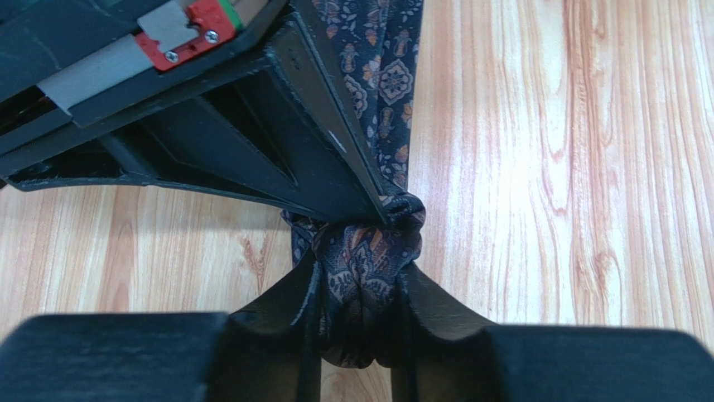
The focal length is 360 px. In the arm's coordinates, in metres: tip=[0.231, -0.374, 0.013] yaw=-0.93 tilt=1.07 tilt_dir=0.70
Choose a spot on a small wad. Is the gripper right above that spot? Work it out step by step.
Small wad: at (368, 259)
Going straight down, the gripper lands at: (360, 250)
Offset right in the picture ≈ 0.006 m
Offset up in the picture ≈ -0.005 m
Picture right, in the arm's axes = (cos(yaw), sin(yaw)) = (cos(-0.93), sin(-0.93)) = (0.598, -0.802)
Picture up, in the arm's axes = (-sin(yaw), cos(yaw)) = (0.802, 0.598)
Move = offset right × picture right + offset up × picture up = 0.006 × (0.598, -0.802) + (-0.005) × (0.802, 0.598) = (0.000, -0.008) m
New position = tip + move = (0.231, -0.374) + (0.000, -0.008) = (0.231, -0.382) m
Distance to move = √(0.000² + (-0.008)²) = 0.008 m
Lined up (within 0.02 m)? 0.008 < 0.02, so yes
